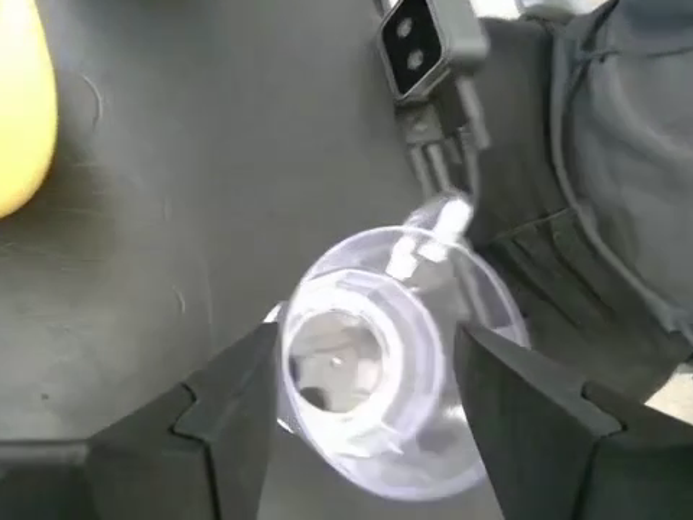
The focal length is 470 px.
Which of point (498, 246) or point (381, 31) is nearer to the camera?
point (381, 31)

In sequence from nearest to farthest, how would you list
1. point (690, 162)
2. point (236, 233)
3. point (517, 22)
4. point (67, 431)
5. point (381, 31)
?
point (67, 431)
point (236, 233)
point (381, 31)
point (690, 162)
point (517, 22)

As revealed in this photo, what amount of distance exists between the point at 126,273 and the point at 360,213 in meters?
0.10

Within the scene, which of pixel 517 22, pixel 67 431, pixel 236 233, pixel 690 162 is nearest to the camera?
pixel 67 431

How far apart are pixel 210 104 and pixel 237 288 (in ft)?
0.27

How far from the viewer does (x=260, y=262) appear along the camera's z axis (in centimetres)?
19.3

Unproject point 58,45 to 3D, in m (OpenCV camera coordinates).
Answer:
(-0.118, -0.088, 0.186)

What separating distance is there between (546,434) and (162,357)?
14.1 cm

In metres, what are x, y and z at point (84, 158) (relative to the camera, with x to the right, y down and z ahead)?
(-0.103, -0.040, 0.178)

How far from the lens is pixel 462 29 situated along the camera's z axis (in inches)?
8.11

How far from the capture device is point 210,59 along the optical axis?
0.685 ft

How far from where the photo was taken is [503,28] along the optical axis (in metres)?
0.61

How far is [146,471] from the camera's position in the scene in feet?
0.14

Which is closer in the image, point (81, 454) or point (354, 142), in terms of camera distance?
point (81, 454)

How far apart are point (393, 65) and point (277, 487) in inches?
7.78

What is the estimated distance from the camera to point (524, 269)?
54.9cm

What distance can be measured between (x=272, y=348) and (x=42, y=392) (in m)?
0.11

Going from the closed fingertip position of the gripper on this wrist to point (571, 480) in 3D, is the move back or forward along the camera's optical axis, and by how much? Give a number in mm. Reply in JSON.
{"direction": "back", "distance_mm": 44}

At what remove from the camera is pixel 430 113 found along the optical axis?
23.4cm

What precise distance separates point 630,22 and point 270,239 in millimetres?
563

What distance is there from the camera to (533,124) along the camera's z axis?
588mm

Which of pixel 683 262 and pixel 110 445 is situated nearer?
pixel 110 445

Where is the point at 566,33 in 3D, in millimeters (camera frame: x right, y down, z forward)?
(290, -299, 628)

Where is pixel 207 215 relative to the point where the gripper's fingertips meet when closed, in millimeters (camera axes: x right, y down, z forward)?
(-63, -38, 80)

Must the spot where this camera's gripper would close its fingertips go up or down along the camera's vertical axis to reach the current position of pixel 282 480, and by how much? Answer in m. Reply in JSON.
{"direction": "down", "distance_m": 0.062}

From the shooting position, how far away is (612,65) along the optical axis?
535 millimetres

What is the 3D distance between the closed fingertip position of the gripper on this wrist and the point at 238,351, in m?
0.03
